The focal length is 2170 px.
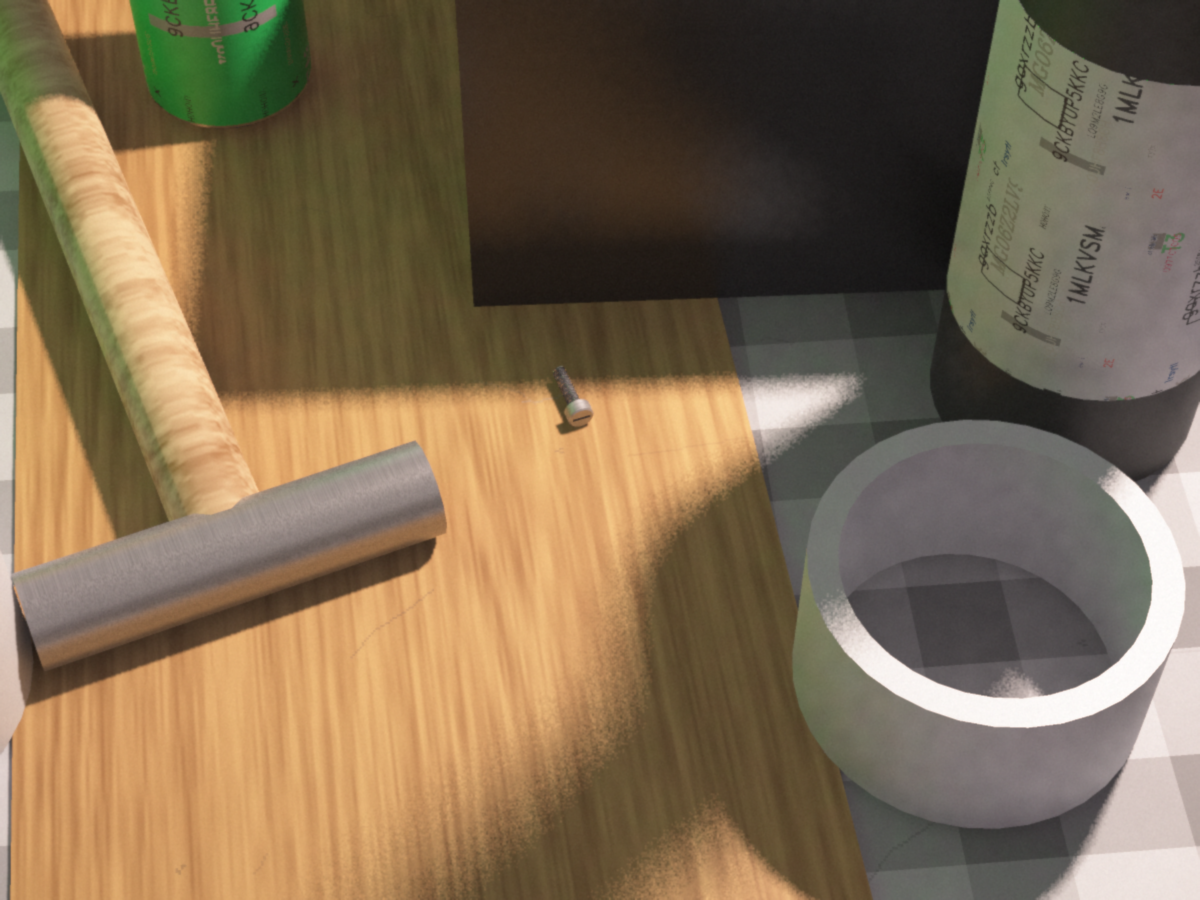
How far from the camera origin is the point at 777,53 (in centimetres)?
57.3

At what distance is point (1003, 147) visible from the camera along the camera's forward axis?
0.532m

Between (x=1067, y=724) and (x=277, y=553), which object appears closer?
(x=1067, y=724)

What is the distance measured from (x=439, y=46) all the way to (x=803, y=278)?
6.23 inches

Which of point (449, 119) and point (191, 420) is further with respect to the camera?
point (449, 119)

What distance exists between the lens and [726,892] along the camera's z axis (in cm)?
52.5

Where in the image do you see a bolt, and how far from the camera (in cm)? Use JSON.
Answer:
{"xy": [576, 405], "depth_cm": 61.0}

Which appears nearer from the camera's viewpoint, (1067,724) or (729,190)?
(1067,724)

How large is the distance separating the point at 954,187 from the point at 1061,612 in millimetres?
125

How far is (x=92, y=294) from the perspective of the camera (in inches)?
24.34

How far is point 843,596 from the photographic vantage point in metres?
0.521

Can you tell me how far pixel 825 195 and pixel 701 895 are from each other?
0.205 meters

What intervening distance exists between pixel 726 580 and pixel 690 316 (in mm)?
95

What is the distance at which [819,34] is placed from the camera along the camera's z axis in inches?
22.37

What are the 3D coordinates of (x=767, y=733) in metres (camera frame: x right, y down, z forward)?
(0.043, 0.072, 0.553)

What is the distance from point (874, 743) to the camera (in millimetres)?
525

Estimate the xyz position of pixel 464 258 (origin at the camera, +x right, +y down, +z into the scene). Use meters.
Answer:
(-0.041, -0.058, 0.656)

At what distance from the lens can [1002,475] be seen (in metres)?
0.560
